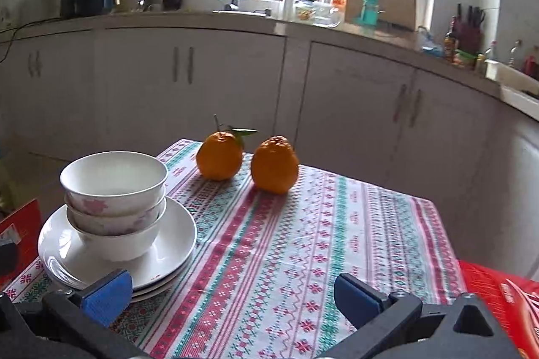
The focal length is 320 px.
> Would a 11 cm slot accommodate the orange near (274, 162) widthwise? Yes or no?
Yes.
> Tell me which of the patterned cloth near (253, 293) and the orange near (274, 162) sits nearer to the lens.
The patterned cloth.
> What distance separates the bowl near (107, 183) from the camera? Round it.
Somewhere near 33 cm.
